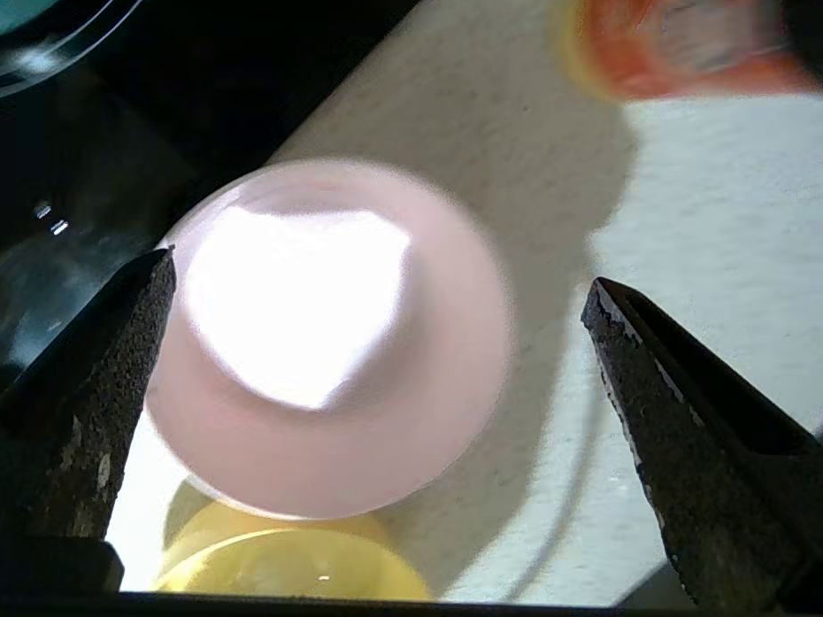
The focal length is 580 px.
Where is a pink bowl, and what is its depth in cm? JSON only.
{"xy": [380, 439], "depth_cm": 22.1}
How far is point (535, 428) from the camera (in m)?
0.259
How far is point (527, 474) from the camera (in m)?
0.267
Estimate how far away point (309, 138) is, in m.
0.200
